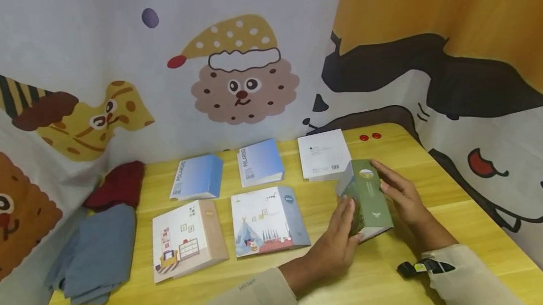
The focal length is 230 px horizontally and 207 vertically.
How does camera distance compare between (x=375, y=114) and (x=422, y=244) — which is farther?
(x=375, y=114)

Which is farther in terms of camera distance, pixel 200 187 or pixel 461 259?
pixel 200 187

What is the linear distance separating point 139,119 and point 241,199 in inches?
13.67

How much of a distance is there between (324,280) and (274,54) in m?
0.52

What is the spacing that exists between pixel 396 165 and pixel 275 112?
399 millimetres

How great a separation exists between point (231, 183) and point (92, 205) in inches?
14.94

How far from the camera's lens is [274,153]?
69.8 centimetres

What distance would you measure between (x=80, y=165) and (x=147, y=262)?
1.059ft

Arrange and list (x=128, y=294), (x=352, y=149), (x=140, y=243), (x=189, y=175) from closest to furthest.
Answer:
(x=128, y=294), (x=140, y=243), (x=189, y=175), (x=352, y=149)

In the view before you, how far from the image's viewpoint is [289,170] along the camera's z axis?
2.288ft

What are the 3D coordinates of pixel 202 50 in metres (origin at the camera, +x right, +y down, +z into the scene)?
(-0.142, -0.229, 0.475)

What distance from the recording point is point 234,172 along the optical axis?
27.43 inches

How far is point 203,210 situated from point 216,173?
0.465 feet

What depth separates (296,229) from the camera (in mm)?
539

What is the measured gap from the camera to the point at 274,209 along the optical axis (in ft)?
1.88

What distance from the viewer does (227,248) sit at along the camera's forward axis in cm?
52.8

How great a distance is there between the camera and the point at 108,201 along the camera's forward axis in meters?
0.61

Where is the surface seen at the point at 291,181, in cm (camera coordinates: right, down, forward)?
(5.6, 9.1, 66.0)

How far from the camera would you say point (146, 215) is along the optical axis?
0.60 meters

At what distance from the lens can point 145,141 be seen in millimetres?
636

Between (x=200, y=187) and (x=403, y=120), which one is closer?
(x=200, y=187)

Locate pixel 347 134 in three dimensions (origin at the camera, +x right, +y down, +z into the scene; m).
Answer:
(0.259, -0.068, 0.799)

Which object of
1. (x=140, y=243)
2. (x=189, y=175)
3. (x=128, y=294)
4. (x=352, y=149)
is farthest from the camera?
(x=352, y=149)
